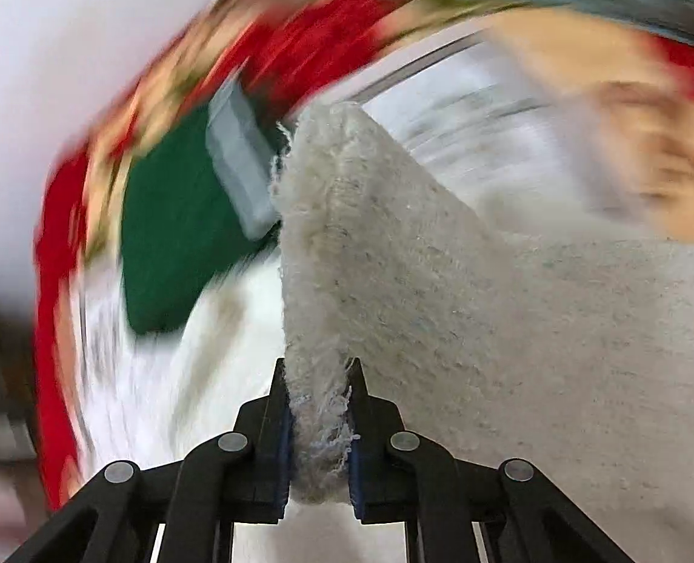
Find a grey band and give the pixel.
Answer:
(242,154)

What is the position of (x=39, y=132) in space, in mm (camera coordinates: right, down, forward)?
(-832, -405, 716)

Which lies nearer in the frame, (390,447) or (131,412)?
(390,447)

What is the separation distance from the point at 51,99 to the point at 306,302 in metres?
1.04

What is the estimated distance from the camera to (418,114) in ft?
0.90

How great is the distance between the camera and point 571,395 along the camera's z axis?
166mm

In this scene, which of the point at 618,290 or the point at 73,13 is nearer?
the point at 618,290

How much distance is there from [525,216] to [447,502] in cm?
19.5

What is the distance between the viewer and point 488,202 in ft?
0.75

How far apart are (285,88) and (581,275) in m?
0.34

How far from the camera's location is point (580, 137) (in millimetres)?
207

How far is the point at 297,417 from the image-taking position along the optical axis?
0.300ft

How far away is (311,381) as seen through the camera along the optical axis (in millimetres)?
97

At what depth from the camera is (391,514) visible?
0.07m

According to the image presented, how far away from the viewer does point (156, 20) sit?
0.64 metres

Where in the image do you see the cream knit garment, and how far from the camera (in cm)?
(502, 347), 17.1 cm

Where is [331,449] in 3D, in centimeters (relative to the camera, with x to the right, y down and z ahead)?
(-0.3, 4.1, 8.7)

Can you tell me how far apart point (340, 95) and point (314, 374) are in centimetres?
29.6

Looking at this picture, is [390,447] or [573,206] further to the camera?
[573,206]
